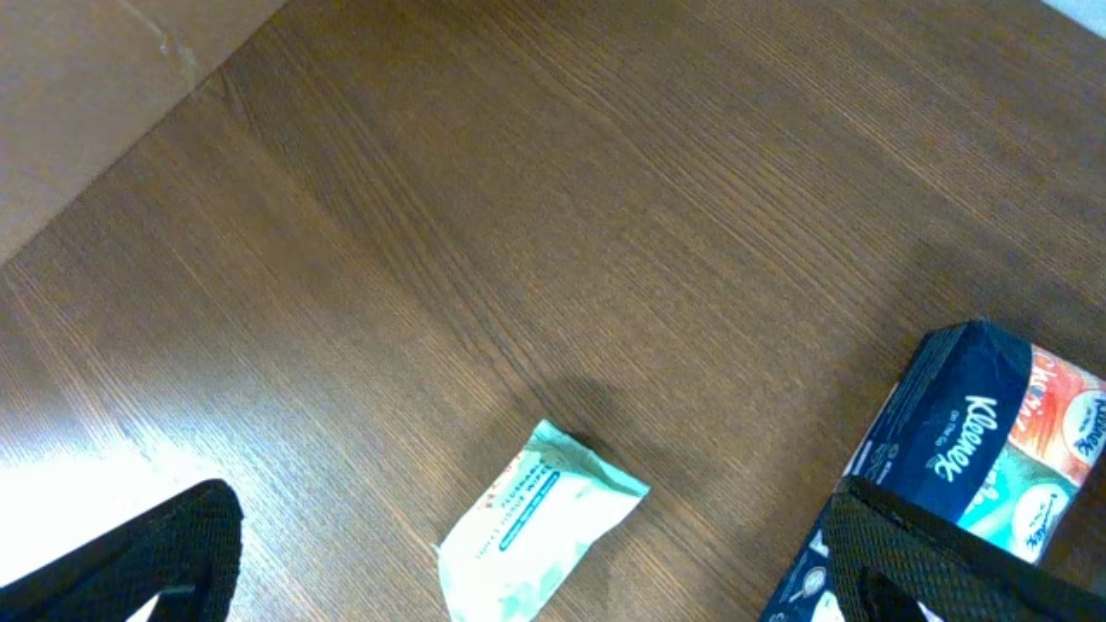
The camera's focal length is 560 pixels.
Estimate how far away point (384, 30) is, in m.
0.415
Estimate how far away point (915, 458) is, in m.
0.268
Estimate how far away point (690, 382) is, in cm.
33.8
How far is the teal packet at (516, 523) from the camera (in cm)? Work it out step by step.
Real size ≈ 6.1 cm
Edge pixels: (483, 496), (570, 569)
Size in pixels = sqrt((570 - 483)^2 + (569 - 496)^2) = 114 px
Distance = focal length * real size / size in pixels = 560 * 6.1 / 114 = 30.0 cm
